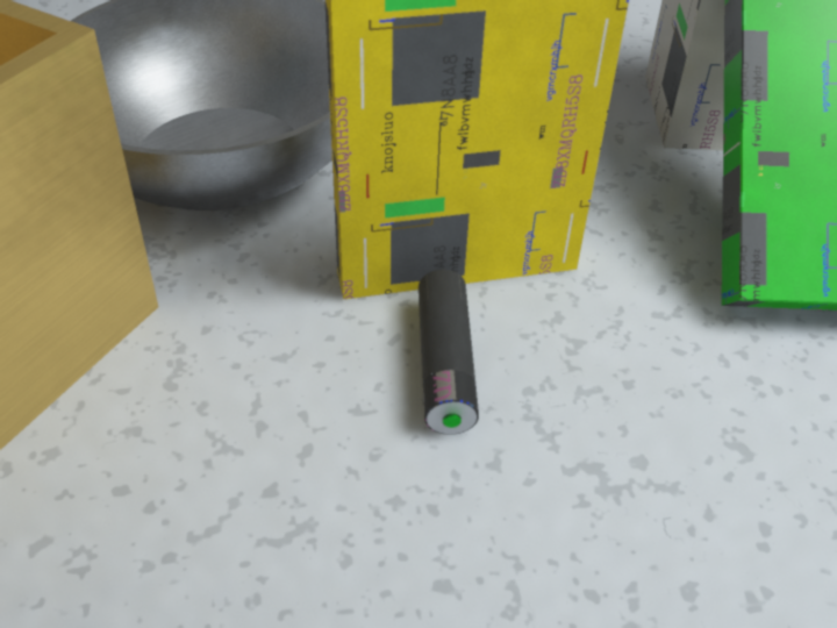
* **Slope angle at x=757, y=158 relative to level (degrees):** 40 deg
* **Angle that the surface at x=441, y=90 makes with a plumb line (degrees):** 0 deg
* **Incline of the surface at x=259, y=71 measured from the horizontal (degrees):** 45 deg
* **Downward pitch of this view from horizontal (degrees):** 45 deg
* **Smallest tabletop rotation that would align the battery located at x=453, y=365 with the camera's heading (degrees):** 3 deg
